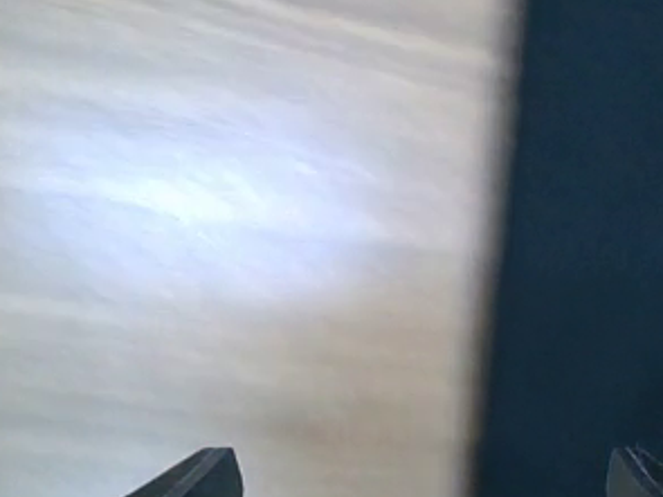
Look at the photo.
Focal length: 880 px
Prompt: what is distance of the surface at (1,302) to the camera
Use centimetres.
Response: About 24.1 cm from the camera.

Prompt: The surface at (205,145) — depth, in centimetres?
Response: Around 24.0 cm.

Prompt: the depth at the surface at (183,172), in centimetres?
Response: Depth: 24.0 cm.

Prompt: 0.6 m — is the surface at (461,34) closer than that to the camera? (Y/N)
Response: Y

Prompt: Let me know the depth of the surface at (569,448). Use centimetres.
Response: About 23.2 cm.

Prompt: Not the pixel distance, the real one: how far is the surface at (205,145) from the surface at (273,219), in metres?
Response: Around 0.025 m.

